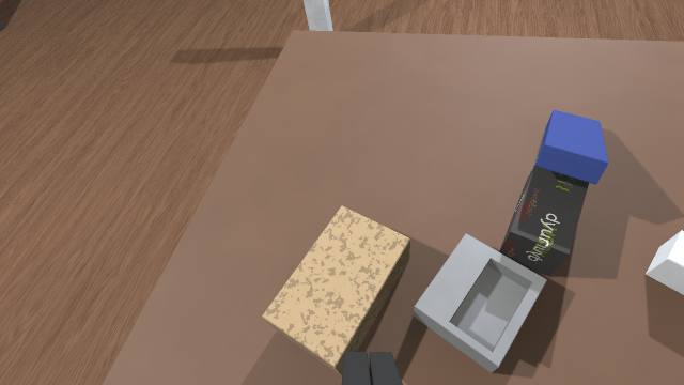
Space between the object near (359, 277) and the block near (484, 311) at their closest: 1 in
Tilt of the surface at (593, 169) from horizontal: 61°
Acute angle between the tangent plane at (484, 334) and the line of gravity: 90°
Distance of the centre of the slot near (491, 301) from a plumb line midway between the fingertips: 4 in
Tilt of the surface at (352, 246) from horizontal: 0°
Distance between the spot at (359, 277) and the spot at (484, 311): 4 in
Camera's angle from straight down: 35°
